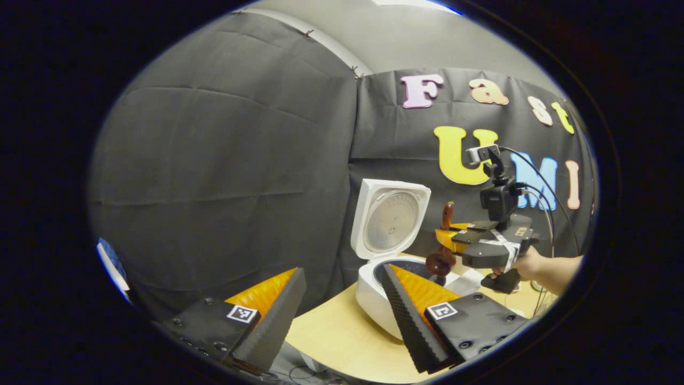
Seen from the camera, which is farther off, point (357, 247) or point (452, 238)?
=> Point (357, 247).
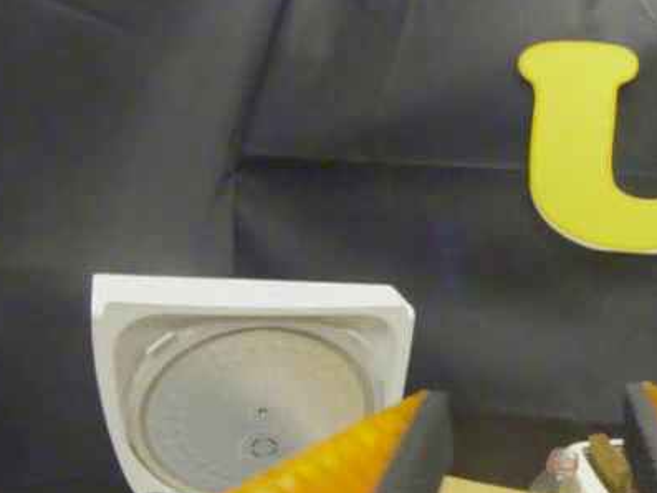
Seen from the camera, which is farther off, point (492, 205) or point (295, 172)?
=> Point (295, 172).
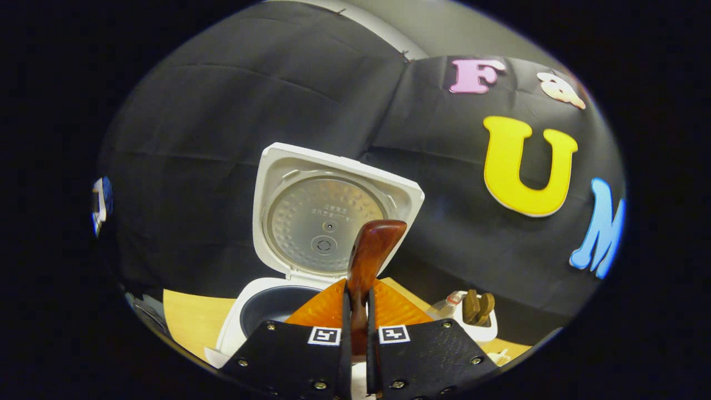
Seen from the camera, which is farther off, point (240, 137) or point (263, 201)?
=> Point (240, 137).
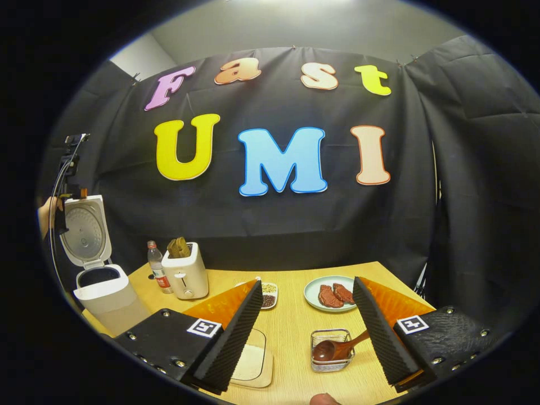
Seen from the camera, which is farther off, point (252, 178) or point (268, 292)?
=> Point (252, 178).
